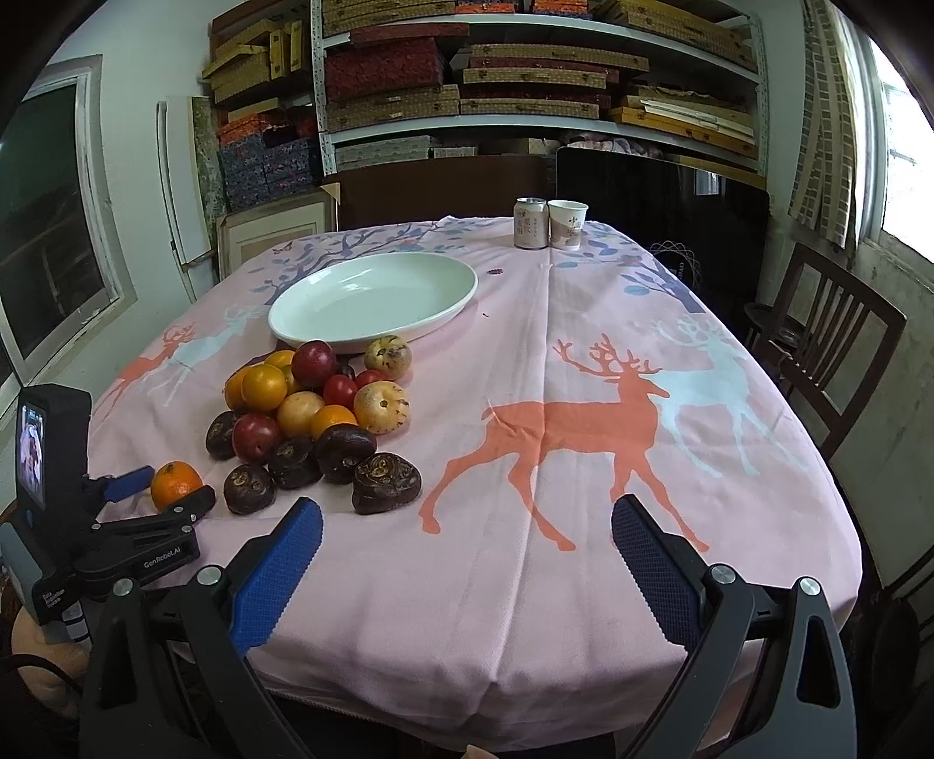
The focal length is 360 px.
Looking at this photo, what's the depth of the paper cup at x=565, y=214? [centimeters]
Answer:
55
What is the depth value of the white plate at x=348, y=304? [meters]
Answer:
0.44
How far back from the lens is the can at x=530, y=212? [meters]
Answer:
0.56
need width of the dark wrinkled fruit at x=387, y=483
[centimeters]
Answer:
4
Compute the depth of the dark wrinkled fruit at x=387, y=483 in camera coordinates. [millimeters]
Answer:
206
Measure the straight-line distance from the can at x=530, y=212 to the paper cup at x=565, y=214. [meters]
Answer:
0.06
